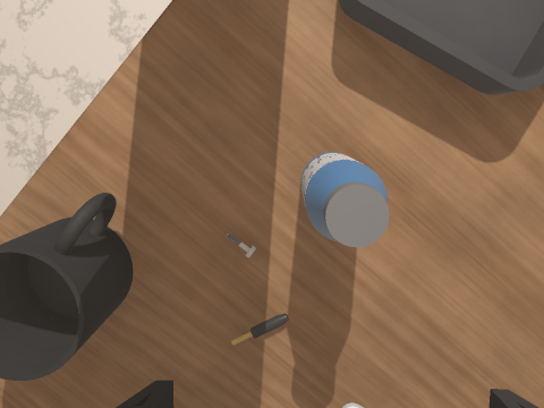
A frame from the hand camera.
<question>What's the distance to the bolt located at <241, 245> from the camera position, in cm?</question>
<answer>The camera is 37.9 cm from the bolt located at <241, 245>.</answer>
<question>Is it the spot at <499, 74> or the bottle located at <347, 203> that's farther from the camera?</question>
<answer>The spot at <499, 74>, I'd say.</answer>
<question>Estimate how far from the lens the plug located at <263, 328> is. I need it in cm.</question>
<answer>Roughly 38.7 cm.</answer>
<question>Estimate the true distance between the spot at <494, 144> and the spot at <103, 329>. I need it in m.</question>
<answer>The distance is about 0.328 m.</answer>
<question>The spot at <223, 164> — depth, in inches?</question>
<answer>The depth is 14.8 in.</answer>
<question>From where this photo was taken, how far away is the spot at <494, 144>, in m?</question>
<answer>The depth is 0.369 m.</answer>
